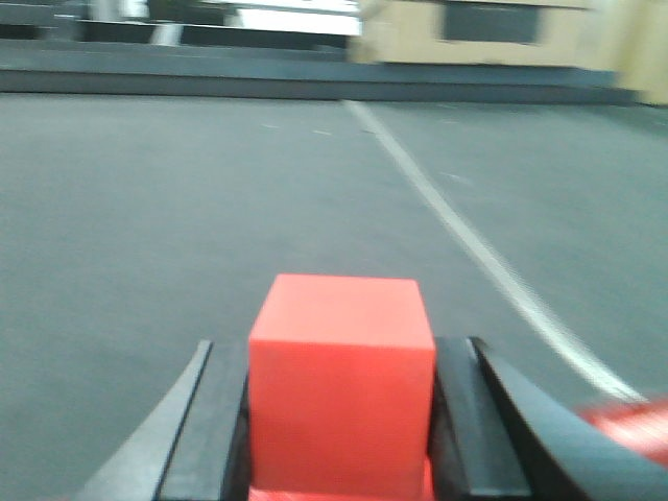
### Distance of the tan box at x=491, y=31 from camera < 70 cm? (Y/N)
N

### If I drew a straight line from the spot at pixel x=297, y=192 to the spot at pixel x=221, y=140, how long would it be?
22.5 cm

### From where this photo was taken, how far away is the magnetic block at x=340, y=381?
9.8 cm

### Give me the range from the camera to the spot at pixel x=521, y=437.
8.3 cm

